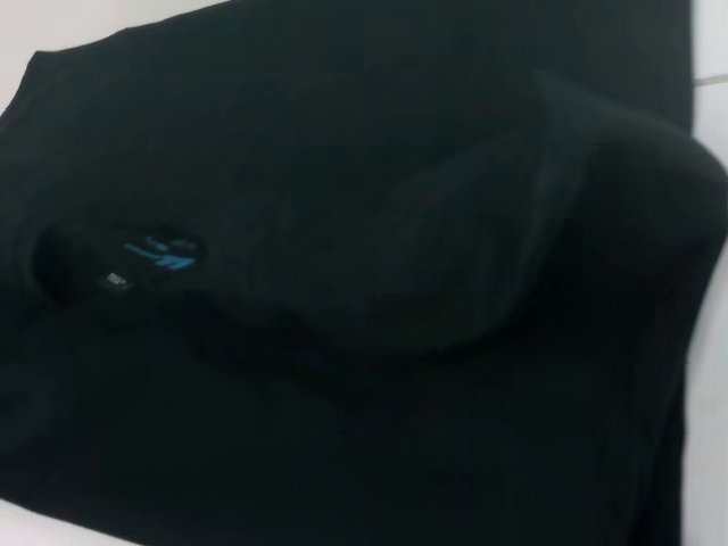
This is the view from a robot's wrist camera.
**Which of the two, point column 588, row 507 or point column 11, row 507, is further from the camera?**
point column 11, row 507

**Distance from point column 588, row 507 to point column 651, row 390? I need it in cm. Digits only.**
4.8

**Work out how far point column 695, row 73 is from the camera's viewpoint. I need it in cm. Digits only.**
30.3

